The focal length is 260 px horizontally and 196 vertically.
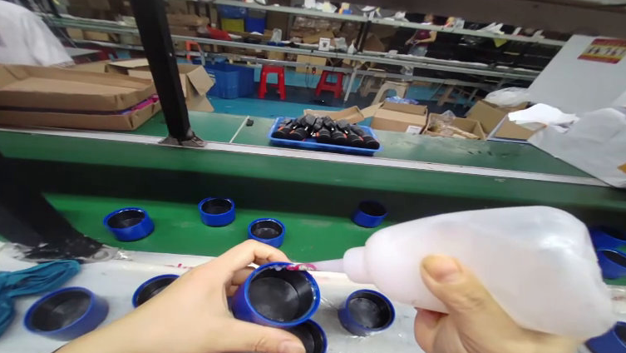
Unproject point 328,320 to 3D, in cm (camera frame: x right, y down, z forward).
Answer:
(1.9, 23.9, 30.8)

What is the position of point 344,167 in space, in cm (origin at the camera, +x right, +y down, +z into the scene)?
(7.8, -3.0, 67.0)

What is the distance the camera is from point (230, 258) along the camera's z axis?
0.621 ft

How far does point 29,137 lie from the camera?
638mm

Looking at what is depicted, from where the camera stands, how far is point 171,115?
60.0cm

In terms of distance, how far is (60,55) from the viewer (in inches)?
40.26

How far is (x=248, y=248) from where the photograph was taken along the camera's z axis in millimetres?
198

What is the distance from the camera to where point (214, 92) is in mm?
3361

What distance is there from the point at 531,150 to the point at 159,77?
4.004 feet

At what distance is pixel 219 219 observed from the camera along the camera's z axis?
0.436 meters

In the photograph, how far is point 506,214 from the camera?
0.114 metres

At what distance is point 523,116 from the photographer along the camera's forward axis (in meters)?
1.116

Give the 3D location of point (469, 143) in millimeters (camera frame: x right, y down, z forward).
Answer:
(573, -159, 1019)
